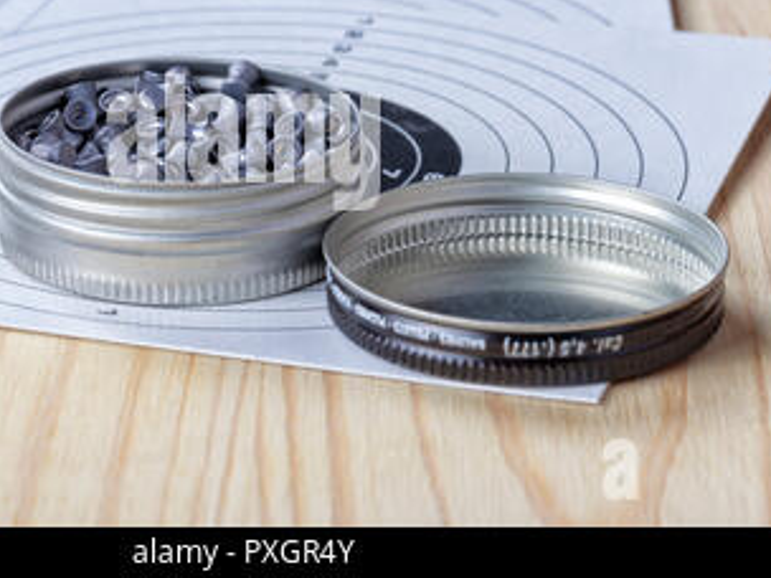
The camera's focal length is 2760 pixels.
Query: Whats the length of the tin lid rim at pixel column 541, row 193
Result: 2.4in.
